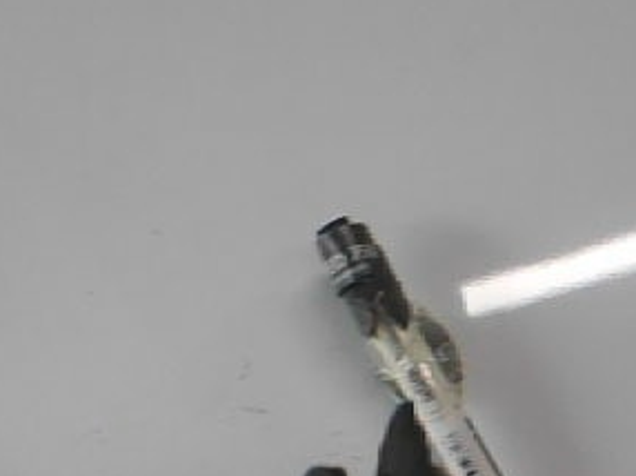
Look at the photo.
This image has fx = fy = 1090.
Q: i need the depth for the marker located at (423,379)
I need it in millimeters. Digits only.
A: 363
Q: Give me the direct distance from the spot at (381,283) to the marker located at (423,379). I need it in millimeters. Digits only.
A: 35
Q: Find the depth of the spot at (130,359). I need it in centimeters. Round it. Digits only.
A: 40
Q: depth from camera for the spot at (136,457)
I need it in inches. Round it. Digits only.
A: 15
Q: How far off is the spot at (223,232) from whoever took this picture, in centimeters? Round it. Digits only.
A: 40
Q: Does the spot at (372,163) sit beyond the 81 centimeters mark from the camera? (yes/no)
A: no
